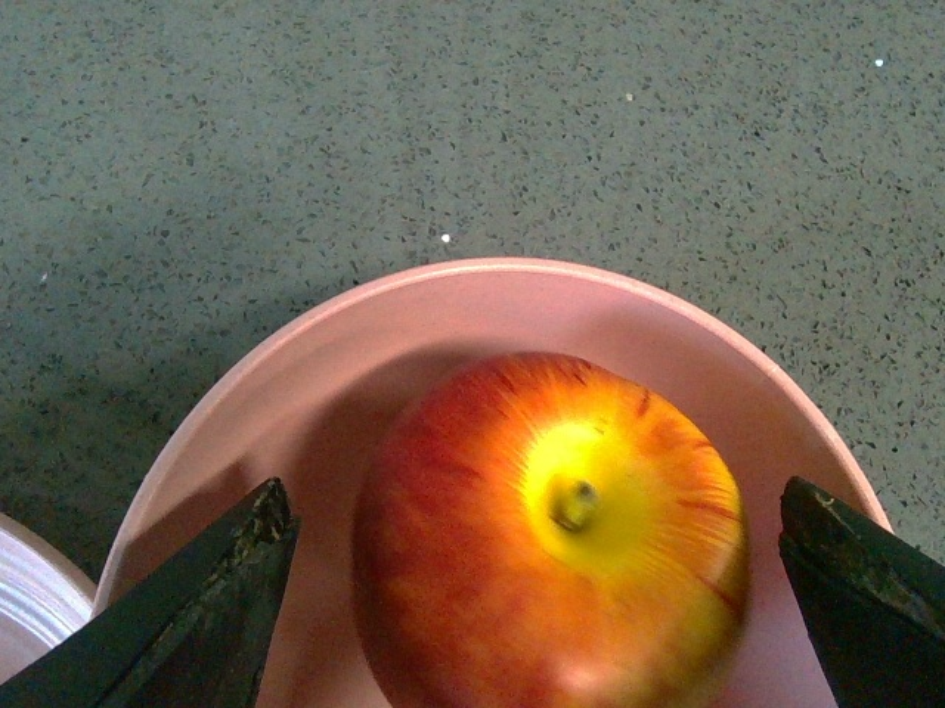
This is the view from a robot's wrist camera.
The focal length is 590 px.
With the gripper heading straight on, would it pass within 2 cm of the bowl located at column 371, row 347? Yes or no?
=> no
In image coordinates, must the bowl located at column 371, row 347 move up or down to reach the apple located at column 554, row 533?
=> down
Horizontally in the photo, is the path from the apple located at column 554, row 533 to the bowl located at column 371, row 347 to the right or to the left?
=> left
